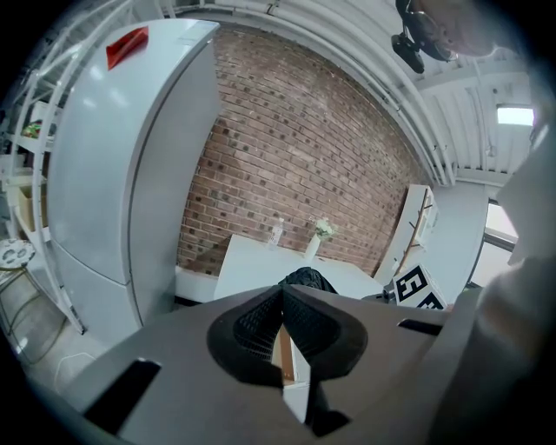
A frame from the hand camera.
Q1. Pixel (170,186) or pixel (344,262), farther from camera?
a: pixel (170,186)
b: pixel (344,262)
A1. b

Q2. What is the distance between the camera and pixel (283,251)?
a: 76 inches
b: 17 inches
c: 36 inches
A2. c

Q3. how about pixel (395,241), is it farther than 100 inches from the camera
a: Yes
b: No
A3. b

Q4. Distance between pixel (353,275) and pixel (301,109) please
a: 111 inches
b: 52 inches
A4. b

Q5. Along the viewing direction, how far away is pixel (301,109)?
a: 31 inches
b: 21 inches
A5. a

